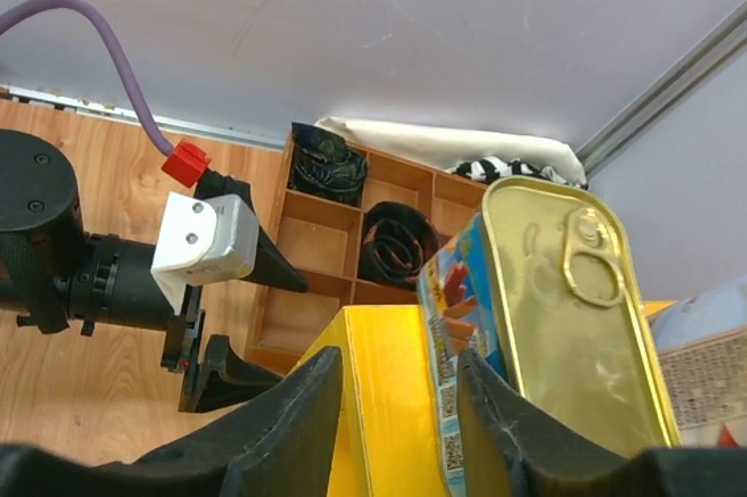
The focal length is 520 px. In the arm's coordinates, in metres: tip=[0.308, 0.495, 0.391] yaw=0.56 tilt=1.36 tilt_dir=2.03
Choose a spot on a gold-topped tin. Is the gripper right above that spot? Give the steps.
Gold-topped tin: at (576, 343)
Spot straight below the gripper: (370, 381)
Gap right in the picture: about 0.042 m
Gap up in the picture: about 0.003 m
Picture right, in the arm's axes = (cos(yaw), sin(yaw)) = (cos(0.56), sin(0.56)) = (0.847, 0.531)
Picture up, in the arm's axes = (-sin(yaw), cos(yaw)) = (-0.531, 0.847)
Move = gap right * picture right + gap up * picture up = 0.042 * (0.847, 0.531) + 0.003 * (-0.531, 0.847) = (0.034, 0.025) m
Target = tip + move = (0.308, 0.495) + (0.034, 0.025) = (0.342, 0.520) m
Distance to move = sqrt(0.034^2 + 0.025^2) = 0.042 m
Lined up (within 0.02 m)? 0.042 >= 0.02, so no
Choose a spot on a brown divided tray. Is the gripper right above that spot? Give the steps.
Brown divided tray: at (316, 231)
Spot straight below the gripper: (370, 381)
Gap right in the picture: about 0.051 m, after correcting for the viewing angle (in raw pixels, the point is left of the landing spot)
Gap up in the picture: about 0.272 m
Picture right, in the arm's axes = (cos(yaw), sin(yaw)) = (cos(0.56), sin(0.56)) = (0.847, 0.531)
Picture up, in the arm's axes = (-sin(yaw), cos(yaw)) = (-0.531, 0.847)
Move = gap right * picture right + gap up * picture up = 0.051 * (0.847, 0.531) + 0.272 * (-0.531, 0.847) = (-0.101, 0.257) m
Target = tip + move = (0.308, 0.495) + (-0.101, 0.257) = (0.207, 0.752) m
Distance to move = sqrt((-0.101)^2 + 0.257^2) = 0.276 m
Lined up (within 0.02 m)? 0.276 >= 0.02, so no
